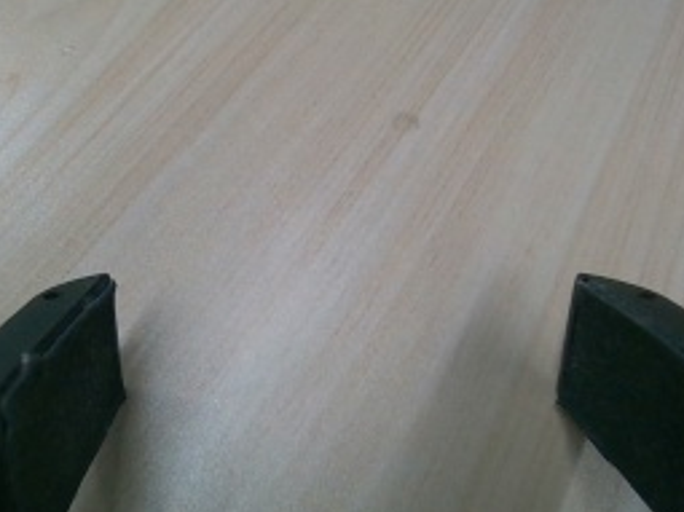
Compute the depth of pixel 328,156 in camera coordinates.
approx. 13.3 centimeters
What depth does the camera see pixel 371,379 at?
approx. 10.8 centimeters
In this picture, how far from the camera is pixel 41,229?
approx. 11.6 centimeters
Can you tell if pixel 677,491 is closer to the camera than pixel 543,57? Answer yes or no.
yes
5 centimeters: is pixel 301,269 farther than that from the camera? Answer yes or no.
yes
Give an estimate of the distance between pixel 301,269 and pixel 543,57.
approx. 8.9 centimeters
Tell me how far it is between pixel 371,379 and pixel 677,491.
approx. 5.0 centimeters
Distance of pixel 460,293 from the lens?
approx. 11.9 centimeters
